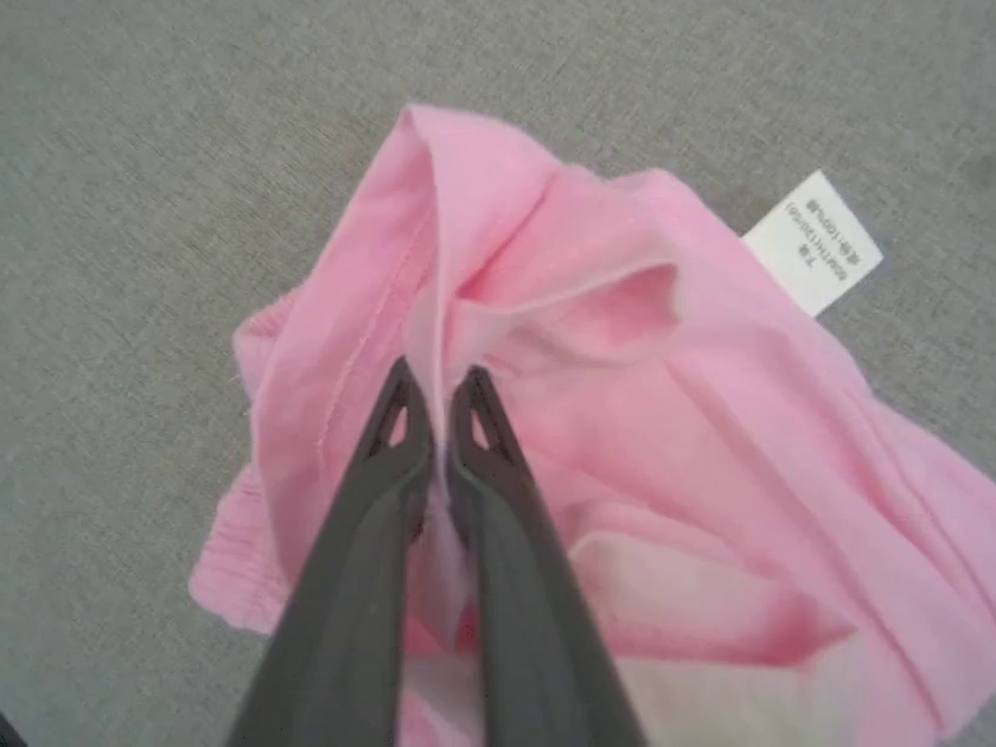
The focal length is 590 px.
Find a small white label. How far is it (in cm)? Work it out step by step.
Location: (813, 241)
Endpoints: (779, 201), (851, 288)
Size in the image = √((851 - 779)² + (288 - 201)²) = 113 px
True size ≈ 2.8 cm
Distance = focal length · true size / size in the image = 590 · 2.8 / 113 = 14.6 cm
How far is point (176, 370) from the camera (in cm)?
17.9
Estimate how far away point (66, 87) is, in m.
0.21
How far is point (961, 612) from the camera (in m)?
0.12
